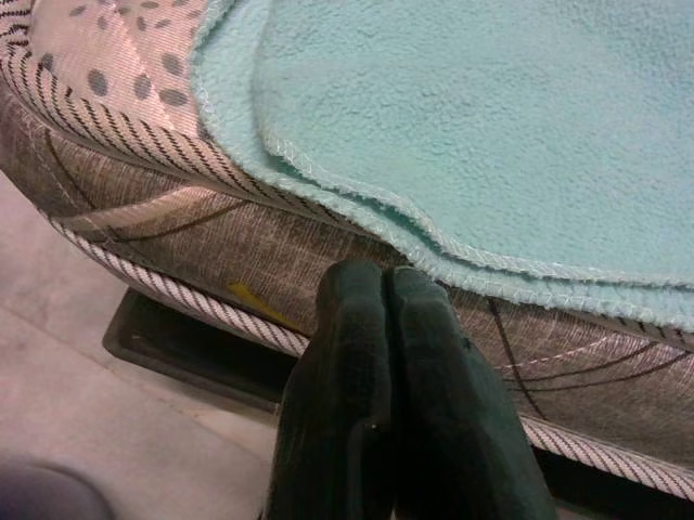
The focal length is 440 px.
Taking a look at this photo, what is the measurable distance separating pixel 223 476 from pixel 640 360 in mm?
482

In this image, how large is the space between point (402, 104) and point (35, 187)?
0.128 meters

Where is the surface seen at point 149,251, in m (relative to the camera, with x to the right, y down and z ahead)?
(-0.072, -0.001, 0.155)

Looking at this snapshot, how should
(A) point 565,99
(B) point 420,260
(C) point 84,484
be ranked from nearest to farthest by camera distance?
(B) point 420,260, (A) point 565,99, (C) point 84,484

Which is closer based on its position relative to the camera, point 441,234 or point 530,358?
point 441,234

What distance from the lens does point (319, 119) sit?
0.122 metres

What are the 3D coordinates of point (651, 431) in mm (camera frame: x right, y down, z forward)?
(111, 65, 161)

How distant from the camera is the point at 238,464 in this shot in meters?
0.503

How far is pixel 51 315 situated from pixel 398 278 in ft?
1.884

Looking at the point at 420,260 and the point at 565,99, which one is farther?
the point at 565,99

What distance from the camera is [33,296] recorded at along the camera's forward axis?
0.534 m

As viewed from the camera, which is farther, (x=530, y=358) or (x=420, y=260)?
(x=530, y=358)

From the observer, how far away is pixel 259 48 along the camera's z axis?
128 millimetres

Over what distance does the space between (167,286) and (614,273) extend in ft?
0.515

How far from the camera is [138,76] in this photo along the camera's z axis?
0.422ft

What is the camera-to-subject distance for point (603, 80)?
14.2 centimetres

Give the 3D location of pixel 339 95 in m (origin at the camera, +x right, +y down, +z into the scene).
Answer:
(-0.003, -0.046, 0.125)

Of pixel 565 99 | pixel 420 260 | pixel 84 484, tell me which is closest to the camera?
pixel 420 260

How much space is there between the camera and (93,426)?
0.497 m

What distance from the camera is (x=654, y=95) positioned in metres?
0.143

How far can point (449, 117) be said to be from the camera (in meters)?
0.129

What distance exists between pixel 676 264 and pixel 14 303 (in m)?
0.649

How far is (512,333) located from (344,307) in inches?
3.24
